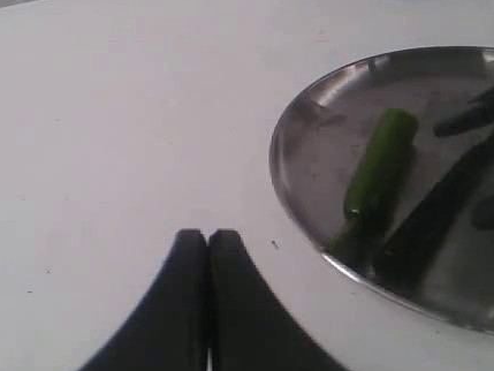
Estimate the distance between the fingertips and the knife near (431,216).
A) 9.1in B) 5.4in
Answer: A
How much more must the gripper move forward for its fingers to be level with the pepper near (379,163)?
A) 8.1in B) 35.5in C) 13.2in D) 21.7in
Answer: A
How long is a straight line from the fingertips to the plate near (316,115)?
A) 6.4in B) 3.5in C) 11.5in
Answer: C
Left or right: which way must the jaws travel to line up with the pepper near (379,163)?
A) left B) right
Answer: B
